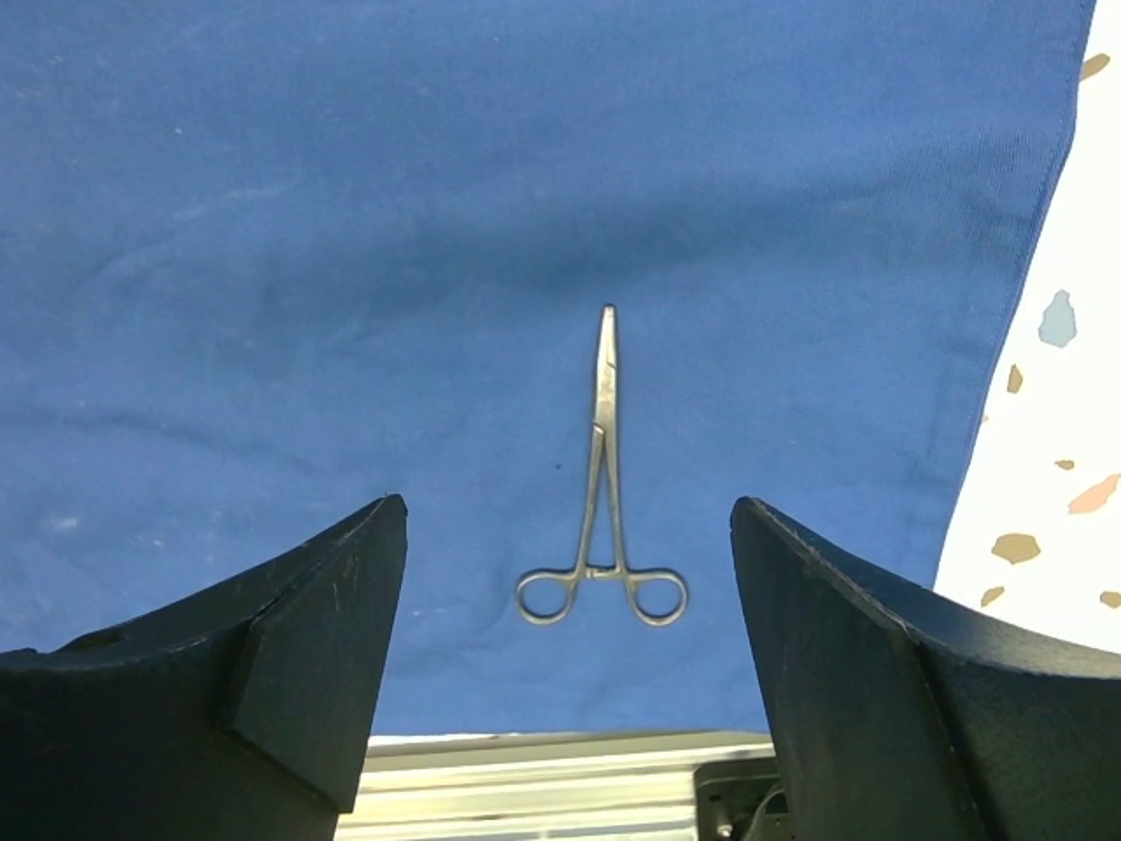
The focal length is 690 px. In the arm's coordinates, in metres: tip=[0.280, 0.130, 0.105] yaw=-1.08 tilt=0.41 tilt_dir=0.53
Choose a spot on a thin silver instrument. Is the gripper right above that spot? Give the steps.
Thin silver instrument: at (605, 428)
Where the gripper would land: (575, 363)
Offset right in the image ≈ 0.011 m
Offset up in the image ≈ -0.025 m
Image right, in the arm's axes = (cos(yaw), sin(yaw)) = (cos(-1.08), sin(-1.08)) = (0.471, -0.882)
Image up, in the arm's axes = (-sin(yaw), cos(yaw)) = (0.882, 0.471)
Move = offset right × image right + offset up × image up = 0.011 × (0.471, -0.882) + (-0.025) × (0.882, 0.471) = (-0.017, -0.021) m
Goal = tip + move = (0.280, 0.130) + (-0.017, -0.021) = (0.263, 0.109) m
Length of the move = √((-0.017)² + (-0.021)²) = 0.027 m
Lined up (within 0.02 m)? 0.027 ≥ 0.02, so no
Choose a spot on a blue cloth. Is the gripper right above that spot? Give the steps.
Blue cloth: at (317, 240)
Where the gripper would land: (575, 363)
Offset right in the image ≈ -0.078 m
Offset up in the image ≈ 0.041 m
Image right, in the arm's axes = (cos(yaw), sin(yaw)) = (cos(-1.08), sin(-1.08)) = (0.471, -0.882)
Image up, in the arm's axes = (-sin(yaw), cos(yaw)) = (0.882, 0.471)
Move = offset right × image right + offset up × image up = -0.078 × (0.471, -0.882) + 0.041 × (0.882, 0.471) = (-0.001, 0.088) m
Goal = tip + move = (0.280, 0.130) + (-0.001, 0.088) = (0.279, 0.218) m
Length of the move = √((-0.001)² + 0.088²) = 0.088 m
Lined up (within 0.02 m)? 0.088 ≥ 0.02, so no
